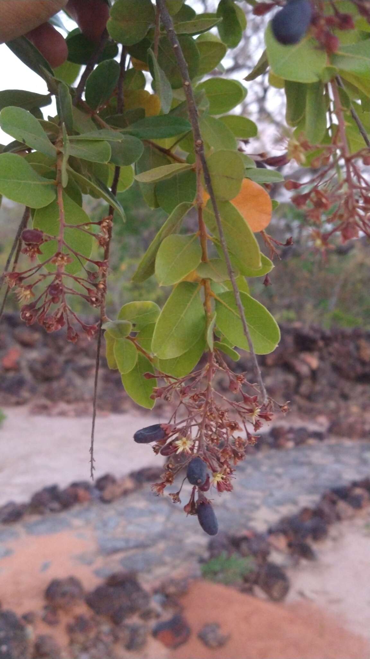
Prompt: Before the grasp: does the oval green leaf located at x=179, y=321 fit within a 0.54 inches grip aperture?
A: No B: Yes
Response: A

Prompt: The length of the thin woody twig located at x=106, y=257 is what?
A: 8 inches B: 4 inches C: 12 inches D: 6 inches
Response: C

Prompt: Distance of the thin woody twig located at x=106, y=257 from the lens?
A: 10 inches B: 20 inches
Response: B

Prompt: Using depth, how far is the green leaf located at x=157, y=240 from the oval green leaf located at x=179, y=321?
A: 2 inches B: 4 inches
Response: A

